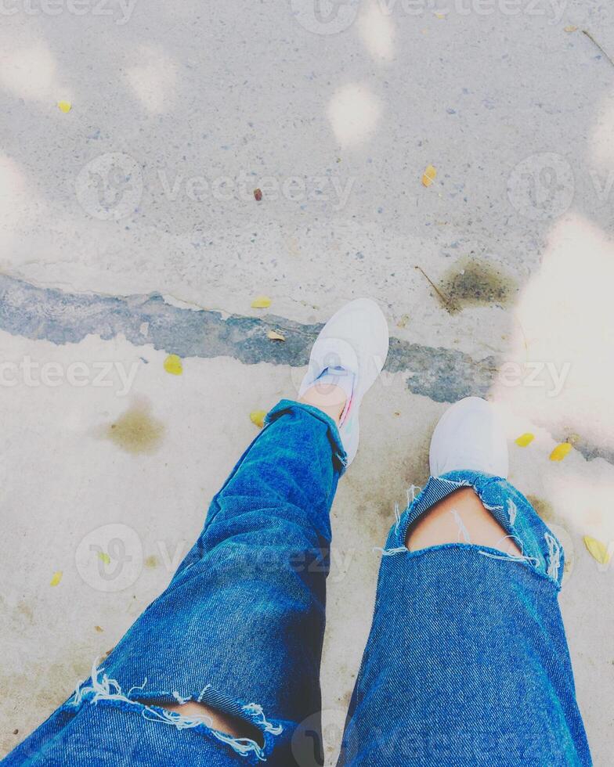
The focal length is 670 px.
Please compute the straight-line distance between the white sneaker near (350, 361) and the torn knee hole near (183, 712). A rough figure will do. Tell me briefly.
Approximately 46 cm.

Which sits further from the lens, the white sneaker near (350, 361) or the torn knee hole near (183, 712)? Answer in a sentence.
My answer is the white sneaker.

Distance, point (607, 45) to point (409, 59)? A rough figure will do. Answer in a sentence.
It's about 29 cm.

Does point (592, 372) lie beyond 70 cm of the camera?
yes

How far into the scene is point (409, 59), counting from the camera? A rough figure will do. Tell me briefly.
About 98 cm.

